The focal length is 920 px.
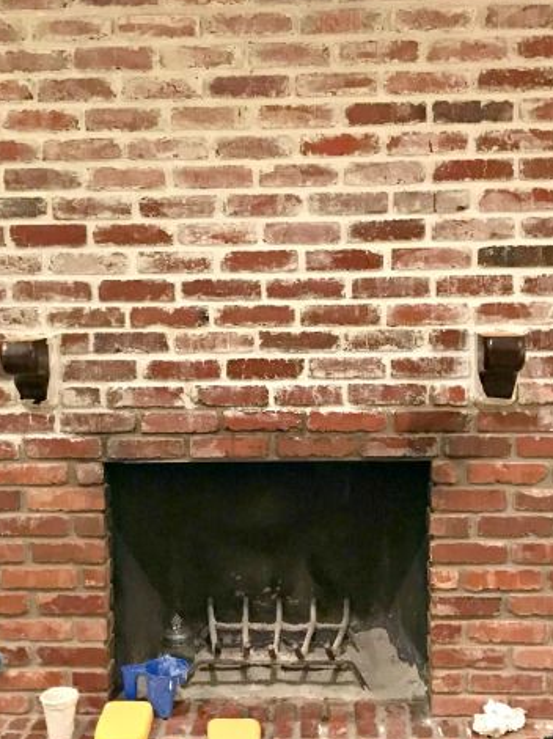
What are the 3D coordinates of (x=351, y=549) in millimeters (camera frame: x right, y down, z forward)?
(204, 493, 2497)

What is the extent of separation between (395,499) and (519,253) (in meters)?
0.72

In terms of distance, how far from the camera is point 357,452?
225cm

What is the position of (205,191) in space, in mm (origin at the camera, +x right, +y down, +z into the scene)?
(-171, -424, 2205)

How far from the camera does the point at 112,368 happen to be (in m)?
2.24

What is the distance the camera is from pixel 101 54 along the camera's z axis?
2181 millimetres

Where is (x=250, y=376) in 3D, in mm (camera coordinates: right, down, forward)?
(-64, 18, 2241)

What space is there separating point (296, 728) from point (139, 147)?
4.83ft

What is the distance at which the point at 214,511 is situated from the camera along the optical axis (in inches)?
97.2

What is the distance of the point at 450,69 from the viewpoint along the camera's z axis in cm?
217

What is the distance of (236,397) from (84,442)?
0.40 meters

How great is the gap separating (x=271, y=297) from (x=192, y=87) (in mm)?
527

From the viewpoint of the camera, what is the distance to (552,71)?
216cm

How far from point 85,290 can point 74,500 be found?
53 cm

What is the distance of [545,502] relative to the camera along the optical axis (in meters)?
2.25

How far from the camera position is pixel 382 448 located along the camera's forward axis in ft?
7.37

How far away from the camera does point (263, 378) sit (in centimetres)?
224

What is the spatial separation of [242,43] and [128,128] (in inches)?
13.1
